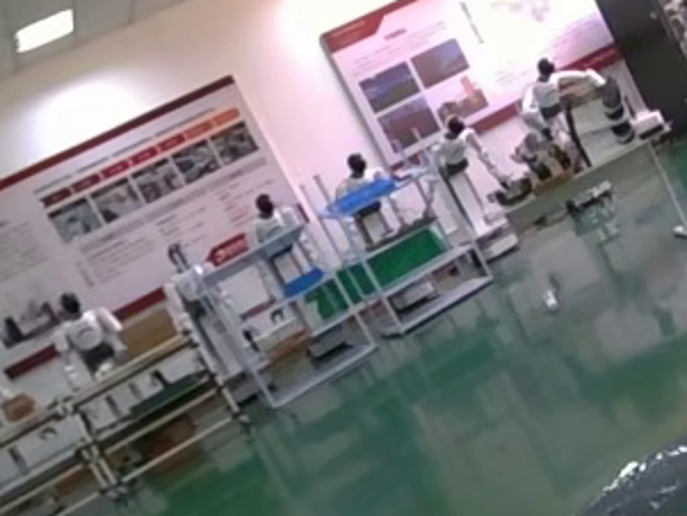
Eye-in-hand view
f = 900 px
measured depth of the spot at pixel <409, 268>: 20.5 ft
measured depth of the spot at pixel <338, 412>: 17.5 ft
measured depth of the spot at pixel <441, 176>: 21.5 ft
